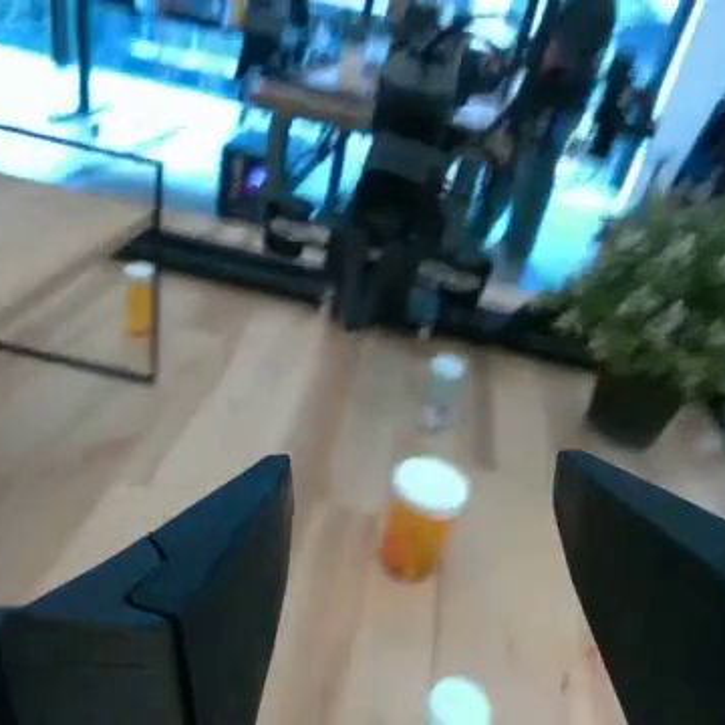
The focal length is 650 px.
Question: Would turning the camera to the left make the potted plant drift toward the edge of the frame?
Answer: yes

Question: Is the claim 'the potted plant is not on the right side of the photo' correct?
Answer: no

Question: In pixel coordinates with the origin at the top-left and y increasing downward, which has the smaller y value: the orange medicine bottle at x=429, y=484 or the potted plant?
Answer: the potted plant

